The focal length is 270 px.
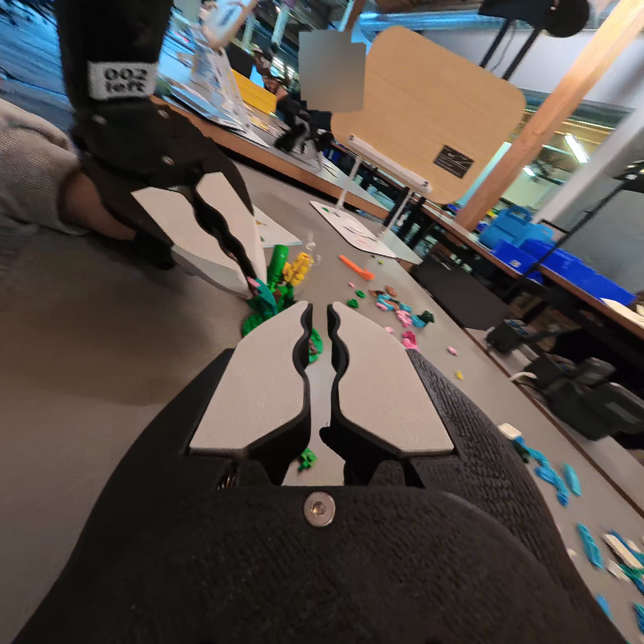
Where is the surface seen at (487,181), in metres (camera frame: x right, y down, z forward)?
(1.571, -1.333, 2.565)

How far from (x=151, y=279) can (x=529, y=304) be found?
7.215 feet

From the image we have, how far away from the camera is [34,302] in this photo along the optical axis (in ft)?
0.556

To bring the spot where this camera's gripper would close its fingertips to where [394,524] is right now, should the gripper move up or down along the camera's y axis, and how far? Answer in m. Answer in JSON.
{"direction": "down", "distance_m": 0.044}

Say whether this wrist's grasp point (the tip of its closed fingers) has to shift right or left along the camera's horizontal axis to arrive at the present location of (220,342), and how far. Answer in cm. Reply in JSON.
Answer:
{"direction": "left", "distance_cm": 8.0}

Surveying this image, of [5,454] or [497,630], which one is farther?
[5,454]

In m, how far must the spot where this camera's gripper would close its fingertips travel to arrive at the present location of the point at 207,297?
0.147

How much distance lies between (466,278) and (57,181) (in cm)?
69.8

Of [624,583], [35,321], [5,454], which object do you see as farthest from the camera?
[624,583]

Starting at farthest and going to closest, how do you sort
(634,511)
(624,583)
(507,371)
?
(507,371) → (634,511) → (624,583)

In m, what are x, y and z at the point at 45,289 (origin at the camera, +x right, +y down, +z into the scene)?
(-0.183, -0.021, 0.179)

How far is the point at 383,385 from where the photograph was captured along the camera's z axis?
8.1 cm

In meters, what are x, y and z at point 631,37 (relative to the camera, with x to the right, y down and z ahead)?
(2.240, -2.060, 1.956)

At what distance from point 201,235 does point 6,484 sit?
14.6cm

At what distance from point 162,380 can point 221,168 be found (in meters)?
0.155

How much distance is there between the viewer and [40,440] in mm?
123

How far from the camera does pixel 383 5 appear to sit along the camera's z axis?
4903 mm

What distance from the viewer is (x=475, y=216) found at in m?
2.661

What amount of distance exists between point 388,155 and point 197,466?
2.198ft

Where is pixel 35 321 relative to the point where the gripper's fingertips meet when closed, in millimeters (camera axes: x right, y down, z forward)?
(-170, 8, 16)

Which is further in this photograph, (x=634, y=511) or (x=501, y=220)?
(x=501, y=220)

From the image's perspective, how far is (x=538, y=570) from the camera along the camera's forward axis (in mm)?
44

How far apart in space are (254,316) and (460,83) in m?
0.630

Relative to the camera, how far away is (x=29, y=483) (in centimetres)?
11.2

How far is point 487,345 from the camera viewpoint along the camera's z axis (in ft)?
1.664

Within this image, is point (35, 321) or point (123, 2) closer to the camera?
point (123, 2)

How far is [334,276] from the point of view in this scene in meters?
0.415
